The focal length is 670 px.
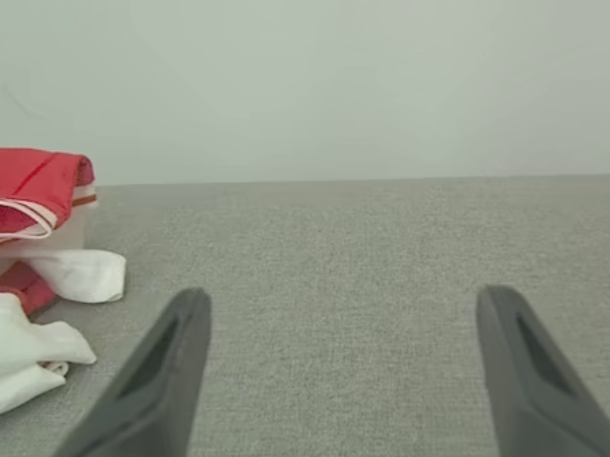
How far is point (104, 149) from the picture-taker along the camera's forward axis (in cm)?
63.9

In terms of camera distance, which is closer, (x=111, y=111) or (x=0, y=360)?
(x=0, y=360)

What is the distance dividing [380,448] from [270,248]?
0.501ft

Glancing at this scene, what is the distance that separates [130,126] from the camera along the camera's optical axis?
0.629 m

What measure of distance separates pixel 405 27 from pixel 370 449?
0.426 meters

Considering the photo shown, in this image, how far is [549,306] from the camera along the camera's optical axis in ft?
0.947

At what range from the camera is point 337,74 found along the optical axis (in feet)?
1.939

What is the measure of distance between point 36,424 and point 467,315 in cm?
18.3

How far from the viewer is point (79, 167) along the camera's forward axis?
1.138ft

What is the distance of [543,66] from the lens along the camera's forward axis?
1.877ft

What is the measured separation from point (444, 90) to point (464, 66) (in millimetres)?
26

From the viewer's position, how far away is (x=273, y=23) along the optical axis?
22.79 inches

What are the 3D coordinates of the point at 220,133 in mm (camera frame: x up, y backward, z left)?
(86, -623, 76)

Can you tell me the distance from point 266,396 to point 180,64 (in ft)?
1.357

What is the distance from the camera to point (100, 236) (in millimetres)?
399

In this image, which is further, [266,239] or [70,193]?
[266,239]

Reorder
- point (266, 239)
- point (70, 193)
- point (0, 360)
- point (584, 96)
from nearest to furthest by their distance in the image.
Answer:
1. point (0, 360)
2. point (70, 193)
3. point (266, 239)
4. point (584, 96)

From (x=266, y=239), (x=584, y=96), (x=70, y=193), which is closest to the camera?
(x=70, y=193)

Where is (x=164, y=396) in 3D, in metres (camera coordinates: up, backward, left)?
(-0.022, -0.086, 0.018)

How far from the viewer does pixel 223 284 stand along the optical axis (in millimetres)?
331

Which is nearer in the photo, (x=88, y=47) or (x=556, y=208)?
(x=556, y=208)

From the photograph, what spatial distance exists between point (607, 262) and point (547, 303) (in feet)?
0.173

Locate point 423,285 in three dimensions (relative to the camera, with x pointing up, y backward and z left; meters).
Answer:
(-0.027, -0.311, -0.057)
